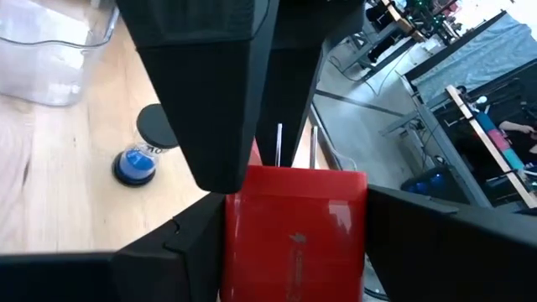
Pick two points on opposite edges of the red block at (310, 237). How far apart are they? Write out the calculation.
Real size ≈ 4.3 cm
Opposite edges: (225, 233), (364, 240)
Size in the image = √((364 - 225)² + (240 - 233)²) = 139 px
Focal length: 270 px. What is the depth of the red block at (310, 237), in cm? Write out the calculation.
Depth = focal length × real size / size in the image = 270 × 4.3 / 139 = 8.4 cm
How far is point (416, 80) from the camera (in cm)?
460.4
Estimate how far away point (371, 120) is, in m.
3.222
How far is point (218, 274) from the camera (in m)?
0.083
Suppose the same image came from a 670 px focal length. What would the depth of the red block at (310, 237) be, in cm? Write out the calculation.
Depth = focal length × real size / size in the image = 670 × 4.3 / 139 = 20.7 cm
